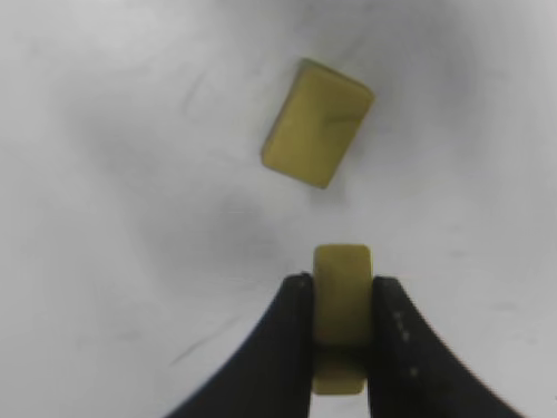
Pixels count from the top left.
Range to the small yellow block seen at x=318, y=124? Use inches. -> 5.9 inches
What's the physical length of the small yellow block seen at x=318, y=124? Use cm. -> 3.1 centimetres
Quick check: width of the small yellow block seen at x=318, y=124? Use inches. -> 0.8 inches
